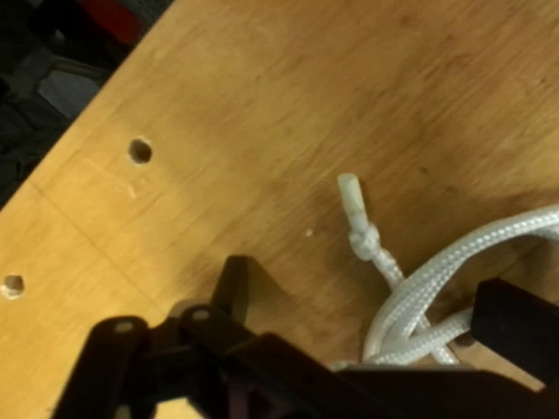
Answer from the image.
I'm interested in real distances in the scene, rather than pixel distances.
dist the spot at 513,81 to the spot at 333,325? Roughly is fine.
Answer:
Just about 10 centimetres.
Could you tell me how far apart the spot at 59,393 and the spot at 235,358 really are? Roughly is fine.
Answer:
approx 13 centimetres
what is distance of the spot at 333,325 to the camera
Roughly is fine.
Answer:
I'd say 16 centimetres.
What's the depth to the spot at 409,132? Roughly is fine.
Answer:
Roughly 14 centimetres from the viewpoint.
Is the spot at 357,90 less than 6 centimetres away from where the picture was taken?
Answer:
no
How much distance separates the camera from the spot at 235,358? Roughly is fine.
Answer:
The depth is 9 centimetres.
